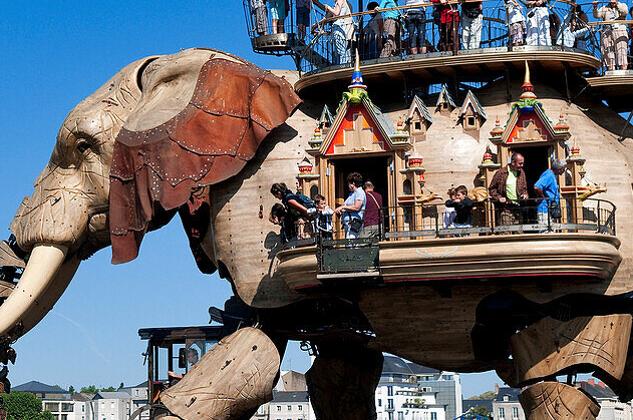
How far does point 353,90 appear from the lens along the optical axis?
17225 millimetres

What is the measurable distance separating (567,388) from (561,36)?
491 cm

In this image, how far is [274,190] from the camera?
17202 millimetres

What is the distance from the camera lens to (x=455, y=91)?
1787 cm

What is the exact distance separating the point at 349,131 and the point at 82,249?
468 cm

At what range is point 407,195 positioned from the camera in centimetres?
1674

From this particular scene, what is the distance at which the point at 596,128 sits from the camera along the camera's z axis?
57.1ft

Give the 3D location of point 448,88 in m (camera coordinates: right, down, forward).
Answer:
(1.81, -1.66, 17.88)

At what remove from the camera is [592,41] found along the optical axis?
18491 millimetres

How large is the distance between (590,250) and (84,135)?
7482 mm

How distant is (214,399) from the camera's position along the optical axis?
54.7ft

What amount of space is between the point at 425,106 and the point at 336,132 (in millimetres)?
1294

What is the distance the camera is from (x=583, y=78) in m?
17.7

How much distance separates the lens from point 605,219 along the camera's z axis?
16690 mm

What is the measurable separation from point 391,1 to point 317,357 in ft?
17.6

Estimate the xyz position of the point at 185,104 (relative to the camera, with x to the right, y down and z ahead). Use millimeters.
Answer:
(-1841, -1478, 18104)

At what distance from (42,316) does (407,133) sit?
6.38 metres

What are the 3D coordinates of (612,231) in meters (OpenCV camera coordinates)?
(3.69, 0.26, 16.52)
